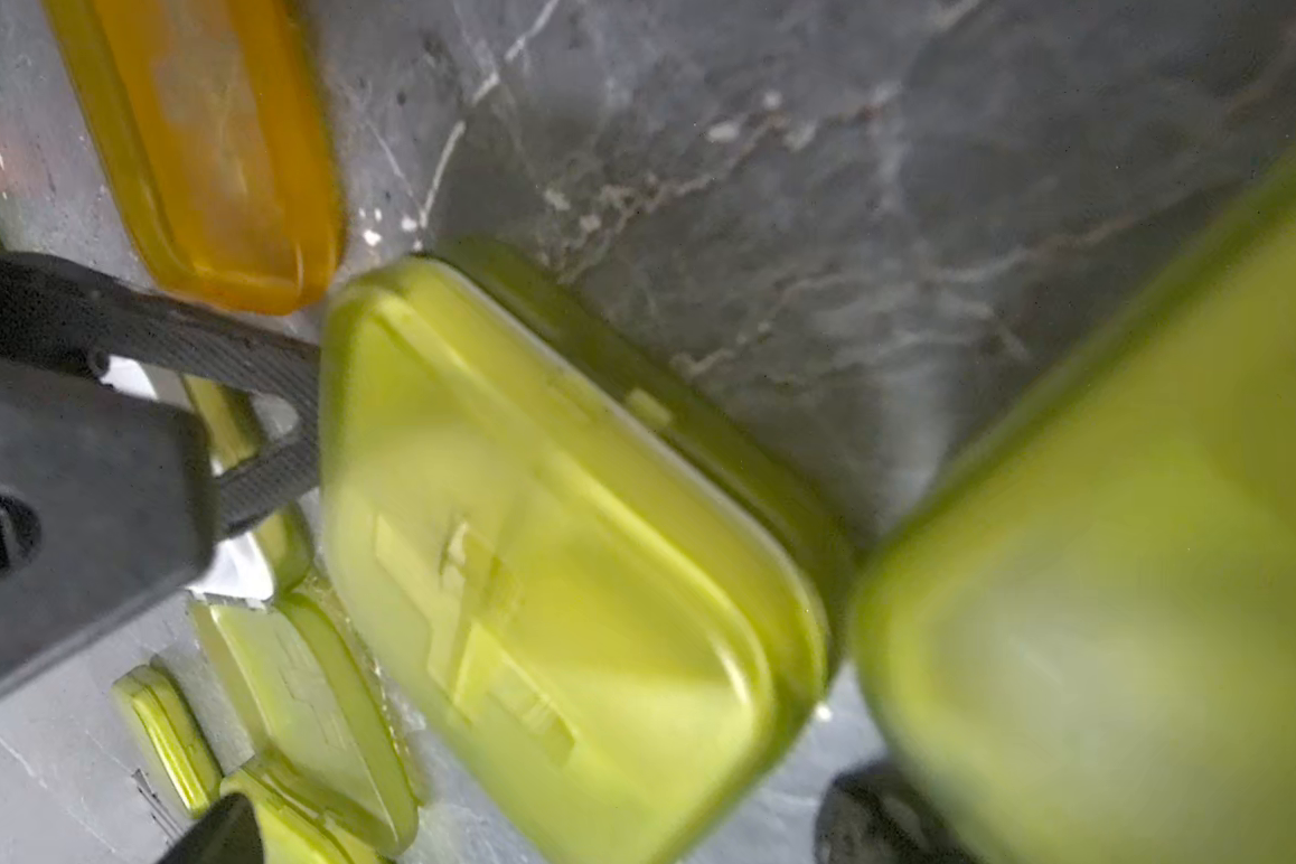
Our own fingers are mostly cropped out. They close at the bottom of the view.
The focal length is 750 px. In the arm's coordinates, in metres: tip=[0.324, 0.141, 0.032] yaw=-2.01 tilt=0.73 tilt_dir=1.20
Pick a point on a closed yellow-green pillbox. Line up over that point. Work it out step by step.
Closed yellow-green pillbox: at (570, 563)
Spot straight below the gripper: (581, 808)
Offset right in the picture ≈ -0.004 m
Offset up in the picture ≈ 0.036 m
Picture right, in the arm's axes = (cos(yaw), sin(yaw)) = (cos(-2.01), sin(-2.01)) = (-0.425, -0.905)
Picture up, in the arm's axes = (-sin(yaw), cos(yaw)) = (0.905, -0.425)
Move = offset right × picture right + offset up × picture up = -0.004 × (-0.425, -0.905) + 0.036 × (0.905, -0.425) = (0.034, -0.012) m
Target = tip + move = (0.324, 0.141) + (0.034, -0.012) = (0.358, 0.129) m
Length of the move = √(0.034² + (-0.012)²) = 0.036 m
Lined up before moving (within 0.02 m)? 0.036 ≥ 0.02, so no
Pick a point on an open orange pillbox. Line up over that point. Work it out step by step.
Open orange pillbox: at (185, 50)
Spot straight below the gripper: (581, 808)
Offset right in the picture ≈ -0.105 m
Offset up in the picture ≈ 0.076 m
Picture right, in the arm's axes = (cos(yaw), sin(yaw)) = (cos(-2.01), sin(-2.01)) = (-0.425, -0.905)
Picture up, in the arm's axes = (-sin(yaw), cos(yaw)) = (0.905, -0.425)
Move = offset right × picture right + offset up × picture up = -0.105 × (-0.425, -0.905) + 0.076 × (0.905, -0.425) = (0.113, 0.063) m
Target = tip + move = (0.324, 0.141) + (0.113, 0.063) = (0.437, 0.204) m
Length of the move = √(0.113² + 0.063²) = 0.129 m
Lined up before moving (within 0.02 m)? 0.129 ≥ 0.02, so no
